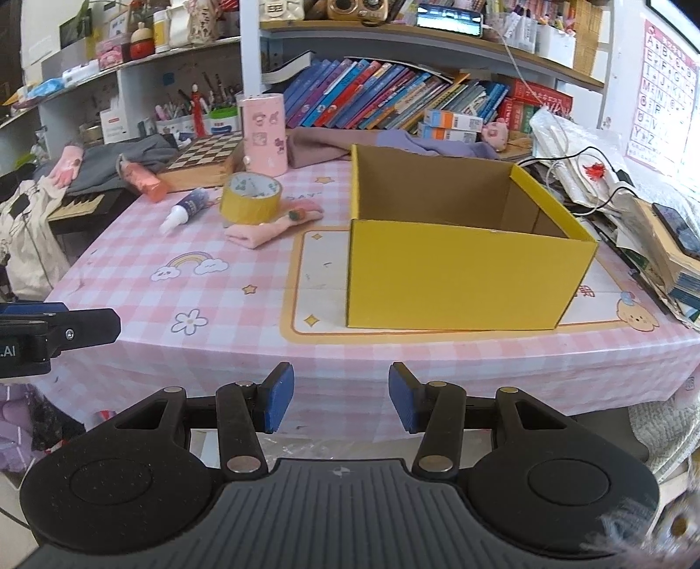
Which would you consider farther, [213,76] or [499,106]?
[213,76]

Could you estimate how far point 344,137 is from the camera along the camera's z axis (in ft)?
2.160

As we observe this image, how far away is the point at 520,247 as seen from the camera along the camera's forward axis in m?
0.241

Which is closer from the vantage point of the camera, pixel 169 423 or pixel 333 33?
pixel 169 423

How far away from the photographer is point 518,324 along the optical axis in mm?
301

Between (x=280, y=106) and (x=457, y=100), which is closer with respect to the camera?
(x=280, y=106)

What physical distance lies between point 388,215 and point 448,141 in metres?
0.399

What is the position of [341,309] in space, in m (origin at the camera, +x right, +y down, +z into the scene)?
(0.002, 0.017, 0.331)

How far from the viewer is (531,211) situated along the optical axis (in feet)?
1.163

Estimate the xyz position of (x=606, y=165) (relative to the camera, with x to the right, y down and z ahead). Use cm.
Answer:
(60.4, -28.6, 51.1)

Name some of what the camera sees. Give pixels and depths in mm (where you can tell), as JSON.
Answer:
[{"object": "copper-pink bottle", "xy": [144, 178], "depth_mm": 507}, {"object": "open yellow cardboard box", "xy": [460, 280], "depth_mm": 266}, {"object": "pink sock", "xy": [271, 230], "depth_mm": 414}, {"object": "yellow tape roll", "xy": [249, 198], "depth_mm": 400}, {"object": "phone", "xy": [675, 230]}, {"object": "small glue bottle", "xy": [184, 210], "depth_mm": 446}]

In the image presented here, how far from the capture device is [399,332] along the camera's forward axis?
0.307m

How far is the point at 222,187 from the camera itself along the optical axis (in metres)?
0.568

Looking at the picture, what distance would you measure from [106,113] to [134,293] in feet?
2.678

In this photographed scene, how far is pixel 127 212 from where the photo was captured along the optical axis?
50.8 cm

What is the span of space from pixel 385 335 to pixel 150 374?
25.7 cm

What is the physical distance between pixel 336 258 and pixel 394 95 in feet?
1.838

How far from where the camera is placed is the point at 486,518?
0.041m
